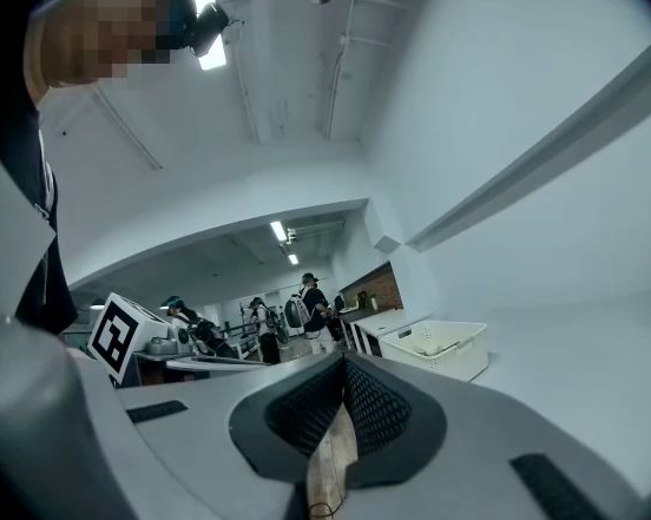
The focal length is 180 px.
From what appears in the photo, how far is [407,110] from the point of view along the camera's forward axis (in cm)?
114.2

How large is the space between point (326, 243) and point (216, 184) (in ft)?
13.722

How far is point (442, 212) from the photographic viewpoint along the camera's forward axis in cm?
112.9

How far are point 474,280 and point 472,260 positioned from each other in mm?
158

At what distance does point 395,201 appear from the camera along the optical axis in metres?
1.734

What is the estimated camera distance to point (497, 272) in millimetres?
869

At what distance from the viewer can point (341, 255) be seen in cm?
497.5

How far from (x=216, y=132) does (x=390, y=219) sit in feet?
8.160

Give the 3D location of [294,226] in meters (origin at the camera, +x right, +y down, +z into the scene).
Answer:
(-0.755, -0.790, 4.239)

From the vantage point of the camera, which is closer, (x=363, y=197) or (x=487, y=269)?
(x=487, y=269)

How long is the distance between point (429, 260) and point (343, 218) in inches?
104.62

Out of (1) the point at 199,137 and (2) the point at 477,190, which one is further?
(1) the point at 199,137

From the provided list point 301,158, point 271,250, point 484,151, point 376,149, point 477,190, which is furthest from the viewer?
point 271,250

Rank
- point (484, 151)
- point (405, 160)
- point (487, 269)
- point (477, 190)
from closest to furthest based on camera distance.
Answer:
point (484, 151) < point (477, 190) < point (487, 269) < point (405, 160)

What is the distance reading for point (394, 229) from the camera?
5.901ft

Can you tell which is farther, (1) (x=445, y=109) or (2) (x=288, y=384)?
(1) (x=445, y=109)

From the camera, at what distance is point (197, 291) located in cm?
556.6

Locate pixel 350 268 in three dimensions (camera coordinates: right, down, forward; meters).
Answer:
(0.615, 0.204, 4.296)

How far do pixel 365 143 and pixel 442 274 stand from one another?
1884mm

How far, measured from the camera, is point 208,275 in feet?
18.923

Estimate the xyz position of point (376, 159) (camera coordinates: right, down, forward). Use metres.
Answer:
(0.584, -1.189, 1.880)

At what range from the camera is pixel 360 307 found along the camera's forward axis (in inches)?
159.23

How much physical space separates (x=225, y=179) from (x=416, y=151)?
2.095 metres
